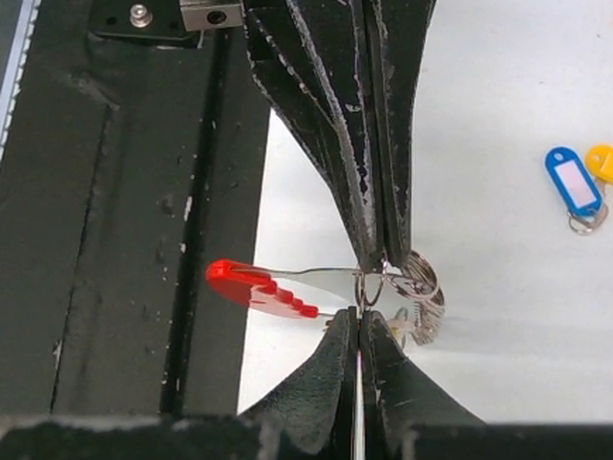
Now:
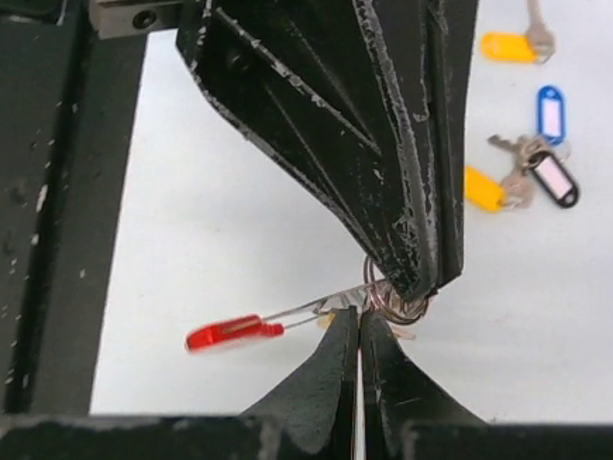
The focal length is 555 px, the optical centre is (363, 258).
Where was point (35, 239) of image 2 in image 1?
[183, 247]
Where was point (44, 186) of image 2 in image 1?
[189, 198]
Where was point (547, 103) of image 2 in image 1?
out of view
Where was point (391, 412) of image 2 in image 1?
on the gripper
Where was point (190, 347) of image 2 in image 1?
hidden
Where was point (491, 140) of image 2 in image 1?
out of view
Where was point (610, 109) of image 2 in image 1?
out of view
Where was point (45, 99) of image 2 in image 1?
[189, 117]
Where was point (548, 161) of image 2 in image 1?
out of view
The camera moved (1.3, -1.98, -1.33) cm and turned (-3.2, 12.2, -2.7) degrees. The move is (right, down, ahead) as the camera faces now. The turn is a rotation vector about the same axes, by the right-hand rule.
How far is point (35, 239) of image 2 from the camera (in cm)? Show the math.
Same point in image 1: (183, 247)
Lens distortion: small
Corrected for the turn = (183, 247) rotated by (3.2, -12.2, 2.7) degrees = (41, 201)
Shift in y = 201 − 239 = -38 px
Pixels from centre = 201 − 258 = -57 px
Depth = (focal length × move down − pixels from centre × move ahead) ÷ shift = (555 × (-1.98) − (-57) × (-1.33)) ÷ (-38) = (-1098.9 − 75.81) ÷ (-38) = -1174.71 ÷ (-38) = 30.9 cm
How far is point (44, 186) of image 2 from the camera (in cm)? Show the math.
Same point in image 1: (189, 198)
Lens distortion: small
Corrected for the turn = (189, 198) rotated by (3.2, -12.2, 2.7) degrees = (50, 147)
Shift in y = 147 − 186 = -39 px
Pixels from centre = 147 − 258 = -111 px
Depth = (focal length × move down − pixels from centre × move ahead) ÷ shift = (555 × (-1.98) − (-111) × (-1.33)) ÷ (-39) = (-1098.9 − 147.63) ÷ (-39) = -1246.53 ÷ (-39) = 32.0 cm
